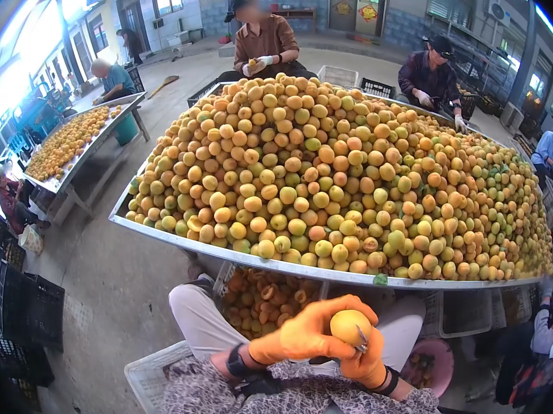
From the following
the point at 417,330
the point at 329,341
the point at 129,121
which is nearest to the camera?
the point at 329,341

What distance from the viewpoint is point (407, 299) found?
0.490 m

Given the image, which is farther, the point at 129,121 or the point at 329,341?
the point at 129,121

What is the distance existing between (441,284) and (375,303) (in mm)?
384

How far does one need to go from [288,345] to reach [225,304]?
0.531 metres

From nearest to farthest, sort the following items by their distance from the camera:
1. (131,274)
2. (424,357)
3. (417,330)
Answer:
(417,330) → (424,357) → (131,274)

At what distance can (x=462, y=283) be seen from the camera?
0.393 metres

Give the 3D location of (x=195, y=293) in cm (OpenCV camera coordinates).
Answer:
(-21.0, 22.3, 48.6)

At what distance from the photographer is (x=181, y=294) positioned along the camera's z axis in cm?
46.7

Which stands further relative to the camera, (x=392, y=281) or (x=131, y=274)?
(x=131, y=274)

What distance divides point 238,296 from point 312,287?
0.263 meters

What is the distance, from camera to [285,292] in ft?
2.279

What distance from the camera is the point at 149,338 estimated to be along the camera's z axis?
0.729m

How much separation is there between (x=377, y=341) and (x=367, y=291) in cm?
68.3

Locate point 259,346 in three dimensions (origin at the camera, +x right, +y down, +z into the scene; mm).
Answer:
(-25, 189, 241)

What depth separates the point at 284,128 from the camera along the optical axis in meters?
0.570

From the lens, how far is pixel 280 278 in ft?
2.379

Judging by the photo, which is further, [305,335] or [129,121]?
[129,121]

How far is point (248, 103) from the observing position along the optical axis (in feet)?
1.942

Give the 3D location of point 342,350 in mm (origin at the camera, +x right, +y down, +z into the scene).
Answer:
(63, 141, 165)

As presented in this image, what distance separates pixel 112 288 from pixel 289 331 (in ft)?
3.694

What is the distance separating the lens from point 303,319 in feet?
0.753

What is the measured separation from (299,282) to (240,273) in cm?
21.8
